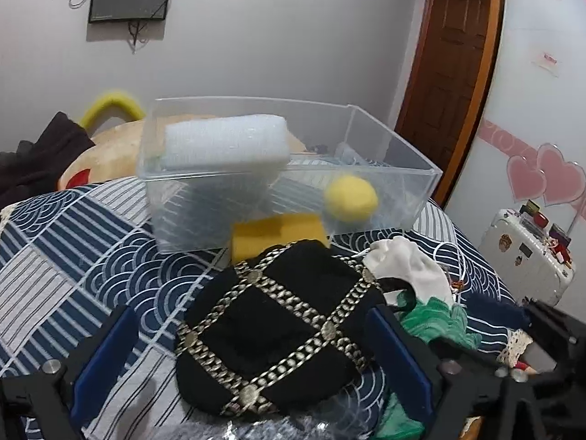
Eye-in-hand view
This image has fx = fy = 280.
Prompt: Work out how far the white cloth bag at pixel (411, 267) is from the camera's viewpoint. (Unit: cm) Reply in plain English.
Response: Looking through the camera, the white cloth bag at pixel (411, 267) is about 18.8 cm away.

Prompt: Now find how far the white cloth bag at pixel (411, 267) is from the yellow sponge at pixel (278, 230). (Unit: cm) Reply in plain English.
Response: As the crow flies, the yellow sponge at pixel (278, 230) to the white cloth bag at pixel (411, 267) is 10.7 cm.

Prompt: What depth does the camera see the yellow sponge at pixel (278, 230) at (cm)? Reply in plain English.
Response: The yellow sponge at pixel (278, 230) appears at a camera distance of 19.3 cm.

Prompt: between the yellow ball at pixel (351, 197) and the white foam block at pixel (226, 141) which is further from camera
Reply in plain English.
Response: Between the yellow ball at pixel (351, 197) and the white foam block at pixel (226, 141), the one lying at greater depth is the yellow ball.

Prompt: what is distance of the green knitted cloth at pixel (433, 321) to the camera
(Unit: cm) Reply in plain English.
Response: The green knitted cloth at pixel (433, 321) is at a depth of 13.7 cm.

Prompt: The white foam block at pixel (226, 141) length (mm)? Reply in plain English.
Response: Measured end to end, the white foam block at pixel (226, 141) is approximately 78 mm.

